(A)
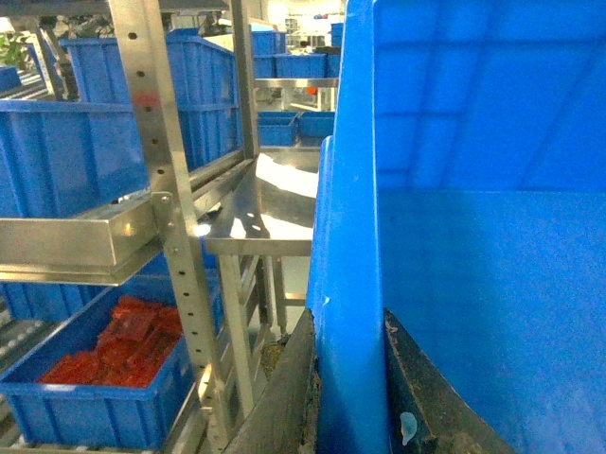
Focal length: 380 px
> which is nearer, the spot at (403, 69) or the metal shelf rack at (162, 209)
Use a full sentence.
In this photo, of the spot at (403, 69) and the metal shelf rack at (162, 209), the one closer to the camera is the spot at (403, 69).
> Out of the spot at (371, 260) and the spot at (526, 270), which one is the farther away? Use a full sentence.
Of the spot at (371, 260) and the spot at (526, 270), the one with the larger depth is the spot at (526, 270).
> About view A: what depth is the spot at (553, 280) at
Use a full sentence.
The distance between the lens and the spot at (553, 280) is 27 centimeters.
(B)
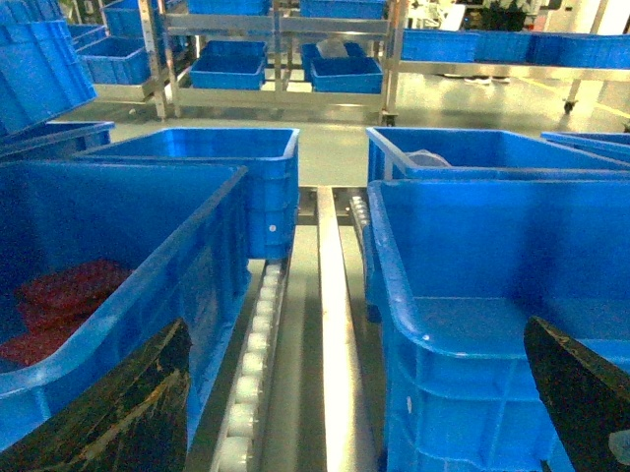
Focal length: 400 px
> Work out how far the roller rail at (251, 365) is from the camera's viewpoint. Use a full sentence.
Looking through the camera, the roller rail at (251, 365) is about 42 centimeters away.
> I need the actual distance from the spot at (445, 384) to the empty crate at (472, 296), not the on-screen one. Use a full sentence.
A straight line from the spot at (445, 384) to the empty crate at (472, 296) would be 37 centimeters long.
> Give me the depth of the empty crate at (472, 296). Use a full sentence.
Judging by eye, the empty crate at (472, 296) is 53 centimeters from the camera.
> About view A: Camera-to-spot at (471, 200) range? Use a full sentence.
Seen from the camera, the spot at (471, 200) lies at a depth of 31 centimeters.
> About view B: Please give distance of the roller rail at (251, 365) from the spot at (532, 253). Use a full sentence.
distance from the roller rail at (251, 365) to the spot at (532, 253) is roughly 37 centimeters
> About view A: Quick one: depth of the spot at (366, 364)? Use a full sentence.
The spot at (366, 364) appears at a camera distance of 8 centimeters.
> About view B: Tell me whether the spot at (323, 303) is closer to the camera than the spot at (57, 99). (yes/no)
yes
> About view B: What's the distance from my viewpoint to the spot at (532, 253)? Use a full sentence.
The spot at (532, 253) has a depth from the camera of 51 centimeters.
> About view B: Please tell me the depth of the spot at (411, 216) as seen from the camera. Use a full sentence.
Judging by eye, the spot at (411, 216) is 49 centimeters from the camera.
